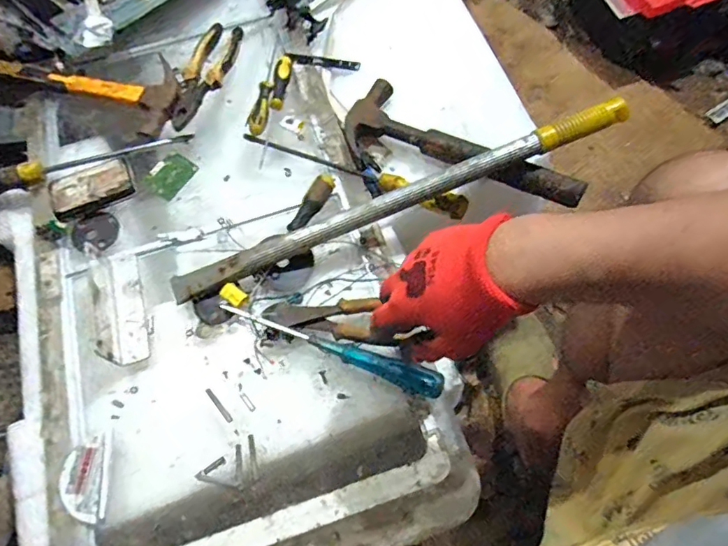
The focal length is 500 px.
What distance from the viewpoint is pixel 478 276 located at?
32.5 cm

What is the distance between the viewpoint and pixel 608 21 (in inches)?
41.74

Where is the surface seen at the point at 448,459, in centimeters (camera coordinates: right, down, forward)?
(8.2, 18.1, 48.6)

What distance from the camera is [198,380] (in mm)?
532

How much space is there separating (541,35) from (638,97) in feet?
0.85

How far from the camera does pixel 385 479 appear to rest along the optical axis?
47.9 centimetres

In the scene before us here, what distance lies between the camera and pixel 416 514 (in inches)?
18.80

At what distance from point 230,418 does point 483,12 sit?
1085mm

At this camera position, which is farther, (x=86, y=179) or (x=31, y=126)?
(x=31, y=126)

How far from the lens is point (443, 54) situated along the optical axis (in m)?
0.68

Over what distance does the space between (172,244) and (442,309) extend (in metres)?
0.39

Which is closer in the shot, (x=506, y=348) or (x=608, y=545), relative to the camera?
(x=608, y=545)

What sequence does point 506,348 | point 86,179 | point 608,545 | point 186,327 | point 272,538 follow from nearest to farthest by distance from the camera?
1. point 608,545
2. point 272,538
3. point 186,327
4. point 86,179
5. point 506,348

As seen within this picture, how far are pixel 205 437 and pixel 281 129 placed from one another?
1.273 ft

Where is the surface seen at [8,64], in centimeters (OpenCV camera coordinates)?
(-49.4, -28.9, 69.7)

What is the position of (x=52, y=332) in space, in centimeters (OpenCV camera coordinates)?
(-34.6, 6.6, 55.9)

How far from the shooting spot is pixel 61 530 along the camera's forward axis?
1.559 feet

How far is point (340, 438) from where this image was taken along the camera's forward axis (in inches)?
19.84

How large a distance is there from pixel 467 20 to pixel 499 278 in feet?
1.65

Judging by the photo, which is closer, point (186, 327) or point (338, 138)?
point (186, 327)

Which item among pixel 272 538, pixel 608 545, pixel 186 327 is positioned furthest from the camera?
pixel 186 327

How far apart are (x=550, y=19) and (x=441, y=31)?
627mm

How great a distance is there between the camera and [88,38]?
0.70 metres
